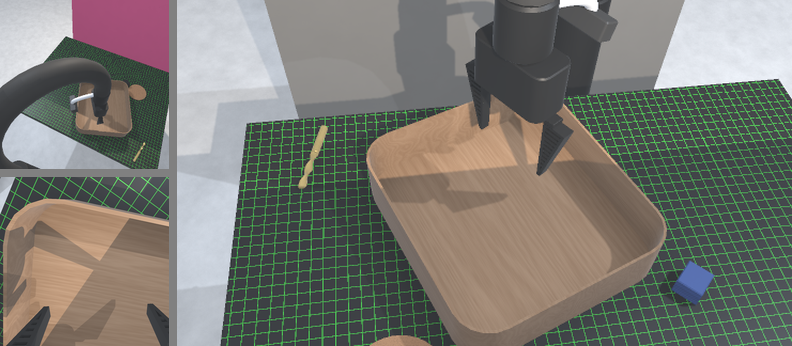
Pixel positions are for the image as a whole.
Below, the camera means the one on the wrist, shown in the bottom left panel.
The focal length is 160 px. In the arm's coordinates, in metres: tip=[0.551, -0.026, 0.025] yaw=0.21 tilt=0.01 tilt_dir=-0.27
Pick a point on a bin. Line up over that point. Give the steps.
Bin: pixel (102, 274)
Spot straight below the gripper: (96, 284)
Gap right in the picture ≈ 0.006 m
Gap up in the picture ≈ 0.012 m
Picture right, in the arm's axes = (cos(yaw), sin(yaw)) = (cos(0.21), sin(0.21)) = (0.978, 0.208)
Picture up, in the arm's axes = (-sin(yaw), cos(yaw)) = (-0.208, 0.978)
Move = gap right × picture right + gap up × picture up = 0.006 × (0.978, 0.208) + 0.012 × (-0.208, 0.978) = (0.003, 0.013) m
Target = tip + move = (0.551, -0.026) + (0.003, 0.013) = (0.554, -0.013) m
Length of the move = √(0.003² + 0.013²) = 0.013 m
Lined up before moving (within 0.02 m)? 0.013 < 0.02, so yes
